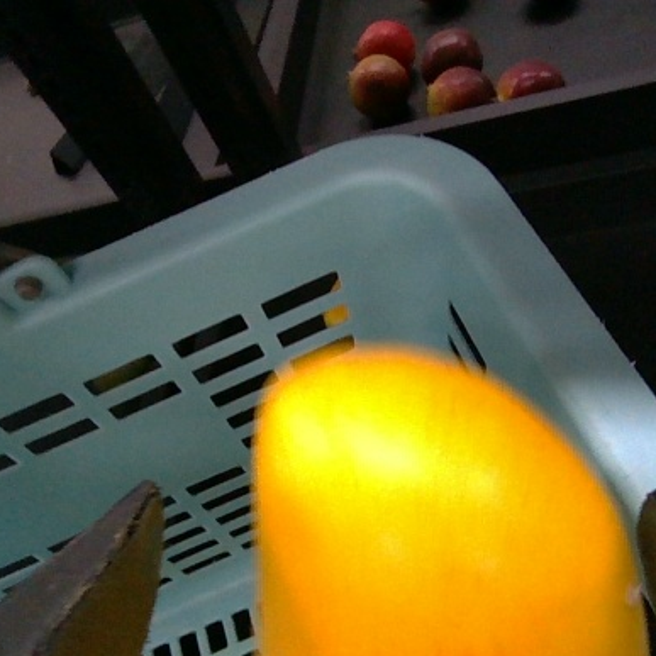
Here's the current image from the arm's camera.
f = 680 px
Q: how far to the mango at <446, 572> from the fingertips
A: 1.5 cm.
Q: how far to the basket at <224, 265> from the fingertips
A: 11.3 cm.
